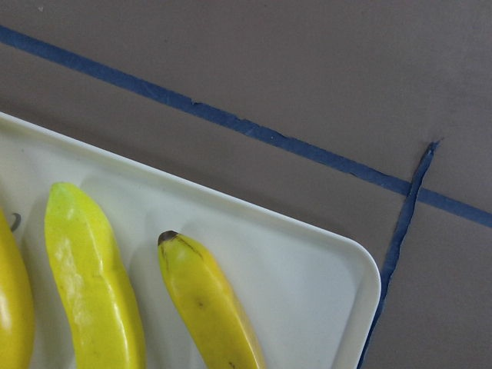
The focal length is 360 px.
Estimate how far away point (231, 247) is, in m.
0.237
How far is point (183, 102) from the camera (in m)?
0.235
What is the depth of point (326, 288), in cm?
24.5
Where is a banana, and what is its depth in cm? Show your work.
Pixel: (207, 304)
Endpoints: (182, 317), (233, 290)
Size in pixels = sqrt((233 - 182)^2 + (317 - 290)^2) = 58 px
True size ≈ 3.3 cm
Depth = focal length * true size / size in pixels = 360 * 3.3 / 58 = 20.5 cm
